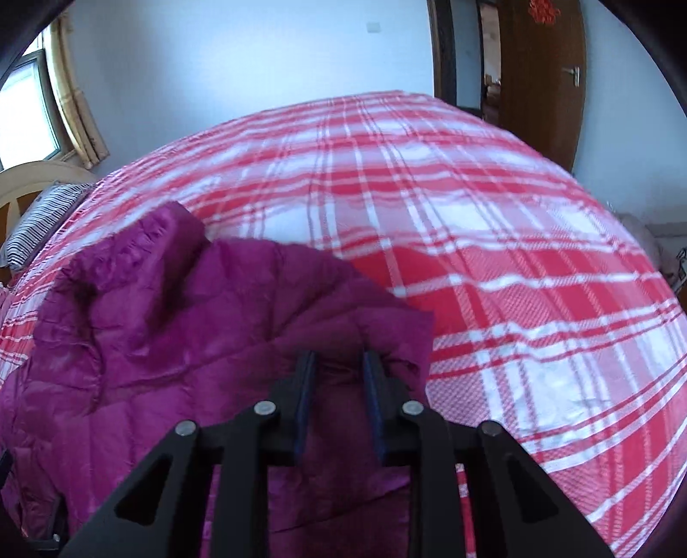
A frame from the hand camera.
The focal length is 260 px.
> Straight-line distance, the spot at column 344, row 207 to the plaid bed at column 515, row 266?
15.9 cm
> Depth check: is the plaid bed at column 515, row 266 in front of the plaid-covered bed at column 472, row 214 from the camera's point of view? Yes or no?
yes
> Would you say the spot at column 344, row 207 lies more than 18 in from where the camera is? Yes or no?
no
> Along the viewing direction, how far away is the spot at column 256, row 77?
132.8 cm
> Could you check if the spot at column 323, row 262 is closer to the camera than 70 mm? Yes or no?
no
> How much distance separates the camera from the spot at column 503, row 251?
17.3 cm
